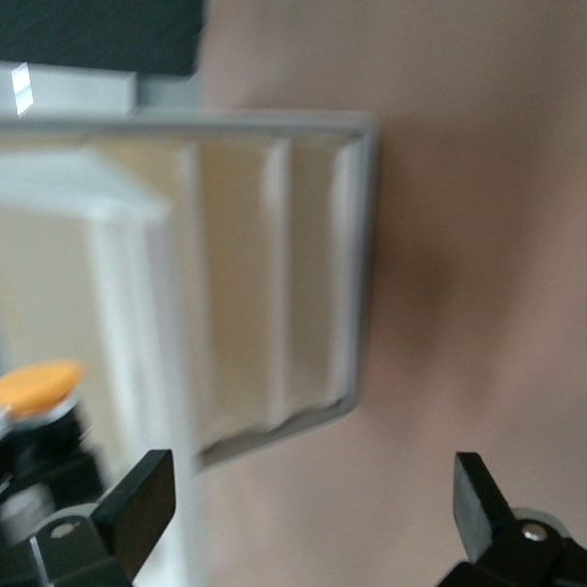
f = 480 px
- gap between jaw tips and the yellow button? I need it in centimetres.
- approx. 20.9 centimeters
